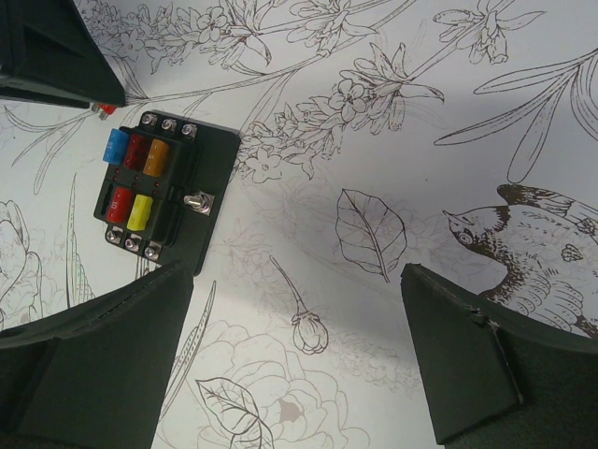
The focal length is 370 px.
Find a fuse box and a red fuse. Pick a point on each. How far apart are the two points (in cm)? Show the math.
Fuse box: at (171, 163), depth ≈ 19.7 cm
Red fuse: at (123, 196), depth ≈ 19.8 cm
Gap in the image plane ≈ 3.2 cm
Depth gap = 19.8 - 19.7 = 0.1 cm
Distance = sqrt(gap in the image plane^2 + depth gap^2) = sqrt(3.2^2 + 0.1^2) = 3.2 cm
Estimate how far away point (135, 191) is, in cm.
20.4
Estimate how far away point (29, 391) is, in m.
0.061
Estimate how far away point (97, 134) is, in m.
0.244
